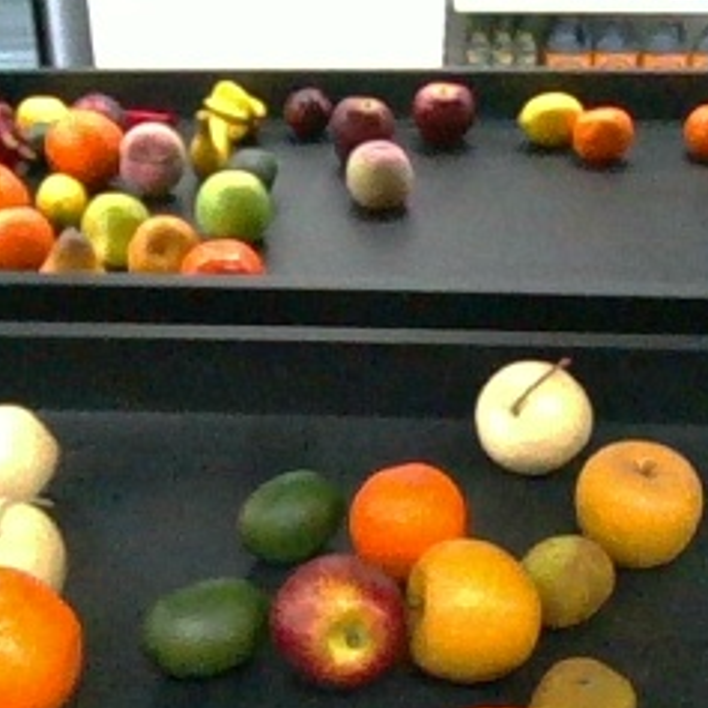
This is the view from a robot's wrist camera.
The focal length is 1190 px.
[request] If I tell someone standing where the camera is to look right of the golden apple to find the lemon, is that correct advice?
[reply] no
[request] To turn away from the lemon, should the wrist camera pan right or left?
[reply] left
